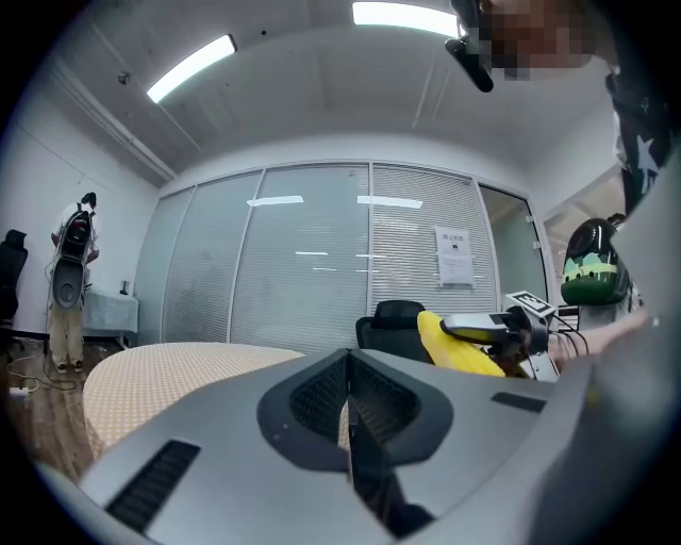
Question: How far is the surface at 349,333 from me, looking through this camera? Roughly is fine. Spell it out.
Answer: One hundred eight centimetres.

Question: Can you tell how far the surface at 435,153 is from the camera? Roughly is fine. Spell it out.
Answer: One hundred thirty-seven centimetres.

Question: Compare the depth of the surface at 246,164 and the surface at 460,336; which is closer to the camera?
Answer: The surface at 460,336.

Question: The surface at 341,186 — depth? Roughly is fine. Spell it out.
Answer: One hundred thirty-four centimetres.

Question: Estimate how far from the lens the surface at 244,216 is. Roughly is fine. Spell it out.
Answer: One hundred thirty-four centimetres.

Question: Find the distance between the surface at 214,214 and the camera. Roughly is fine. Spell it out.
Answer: One hundred thirty-nine centimetres.

